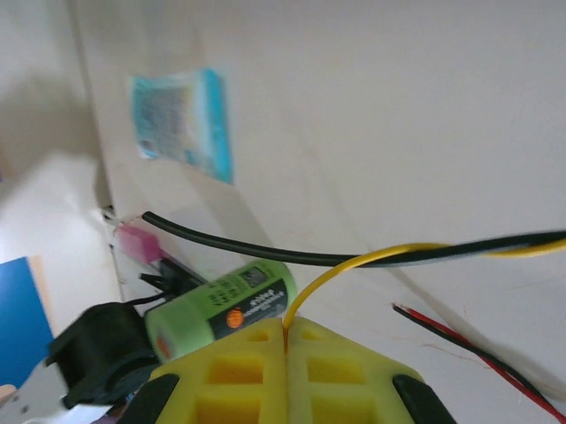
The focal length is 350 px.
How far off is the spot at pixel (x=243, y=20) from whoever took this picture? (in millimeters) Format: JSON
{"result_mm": 244}
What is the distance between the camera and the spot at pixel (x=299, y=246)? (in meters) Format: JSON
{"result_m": 0.271}
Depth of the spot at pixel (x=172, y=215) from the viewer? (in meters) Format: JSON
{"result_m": 0.416}
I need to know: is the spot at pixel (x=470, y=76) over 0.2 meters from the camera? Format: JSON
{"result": false}
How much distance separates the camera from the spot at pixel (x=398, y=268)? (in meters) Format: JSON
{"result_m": 0.212}
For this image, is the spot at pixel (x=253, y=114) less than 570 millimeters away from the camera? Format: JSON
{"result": true}
